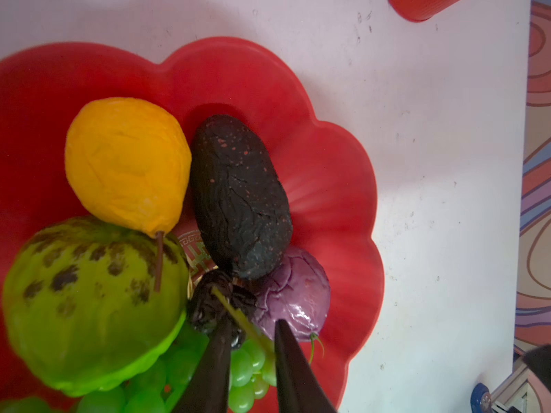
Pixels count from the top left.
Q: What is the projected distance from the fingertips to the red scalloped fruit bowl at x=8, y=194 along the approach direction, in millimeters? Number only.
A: 30
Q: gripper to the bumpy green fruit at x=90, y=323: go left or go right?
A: left
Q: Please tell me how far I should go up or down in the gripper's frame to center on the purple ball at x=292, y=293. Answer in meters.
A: down 0.021
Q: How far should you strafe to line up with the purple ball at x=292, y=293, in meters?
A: right 0.026
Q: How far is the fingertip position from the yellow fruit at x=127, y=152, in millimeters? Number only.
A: 84
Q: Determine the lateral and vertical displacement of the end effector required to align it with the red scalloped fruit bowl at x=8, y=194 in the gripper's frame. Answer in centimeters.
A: left 10.4; up 4.6
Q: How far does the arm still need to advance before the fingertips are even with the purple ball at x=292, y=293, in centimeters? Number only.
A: 4.1
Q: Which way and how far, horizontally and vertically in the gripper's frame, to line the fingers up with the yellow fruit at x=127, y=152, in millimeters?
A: left 47; up 64
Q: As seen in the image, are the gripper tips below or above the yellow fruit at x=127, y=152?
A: below
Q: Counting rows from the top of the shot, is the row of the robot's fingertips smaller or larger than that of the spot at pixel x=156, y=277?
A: larger
